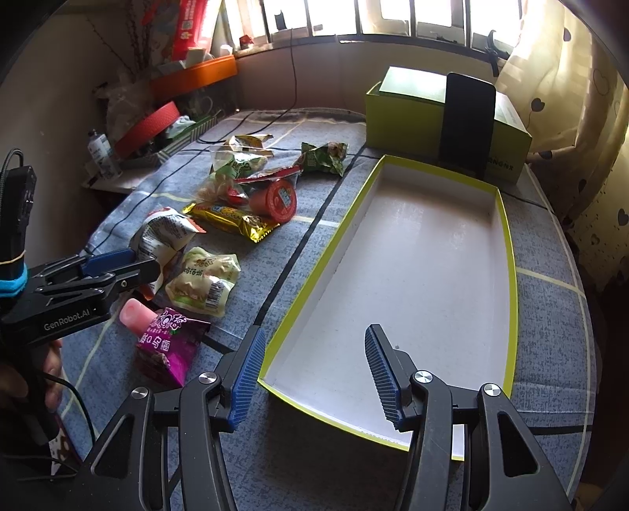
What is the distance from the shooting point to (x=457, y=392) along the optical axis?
6.8 cm

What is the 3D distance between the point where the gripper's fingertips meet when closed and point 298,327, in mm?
42

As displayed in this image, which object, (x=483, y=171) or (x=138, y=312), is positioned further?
(x=483, y=171)

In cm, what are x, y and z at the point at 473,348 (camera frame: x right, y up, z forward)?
(12.1, -6.2, 14.7)

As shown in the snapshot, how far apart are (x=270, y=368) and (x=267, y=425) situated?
4.2 cm

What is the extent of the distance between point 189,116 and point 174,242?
61.6cm

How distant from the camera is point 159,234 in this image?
7.88 inches

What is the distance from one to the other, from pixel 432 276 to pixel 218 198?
9.51 inches

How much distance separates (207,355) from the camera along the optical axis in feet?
0.560

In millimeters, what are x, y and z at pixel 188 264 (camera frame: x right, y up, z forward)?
(-117, 2, 204)

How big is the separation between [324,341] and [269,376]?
4.6 centimetres

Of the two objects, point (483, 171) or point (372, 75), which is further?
point (372, 75)

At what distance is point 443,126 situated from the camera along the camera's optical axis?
264 millimetres

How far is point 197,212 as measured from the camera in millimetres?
266

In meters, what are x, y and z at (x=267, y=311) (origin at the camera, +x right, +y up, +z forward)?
(-0.037, -0.036, 0.190)

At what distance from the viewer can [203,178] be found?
0.355 meters

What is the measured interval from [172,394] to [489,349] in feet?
0.666

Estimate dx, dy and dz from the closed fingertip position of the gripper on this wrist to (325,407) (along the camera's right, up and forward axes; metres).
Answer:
(0.006, -0.055, 0.010)

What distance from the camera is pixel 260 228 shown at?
23.7 cm

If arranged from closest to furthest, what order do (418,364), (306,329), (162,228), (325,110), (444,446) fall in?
(444,446) < (418,364) < (306,329) < (162,228) < (325,110)

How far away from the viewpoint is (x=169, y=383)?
0.141 meters

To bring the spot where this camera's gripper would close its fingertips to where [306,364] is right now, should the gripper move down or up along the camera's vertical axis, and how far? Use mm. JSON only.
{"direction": "down", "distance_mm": 32}

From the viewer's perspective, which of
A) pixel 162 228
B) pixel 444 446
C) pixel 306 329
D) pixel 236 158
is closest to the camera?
pixel 444 446

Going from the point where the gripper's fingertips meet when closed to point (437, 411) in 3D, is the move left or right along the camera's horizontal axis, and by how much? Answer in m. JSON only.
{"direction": "right", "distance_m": 0.037}

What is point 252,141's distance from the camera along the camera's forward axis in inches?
12.86

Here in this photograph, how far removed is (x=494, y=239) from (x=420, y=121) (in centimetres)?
20.5

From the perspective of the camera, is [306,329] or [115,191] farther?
[115,191]
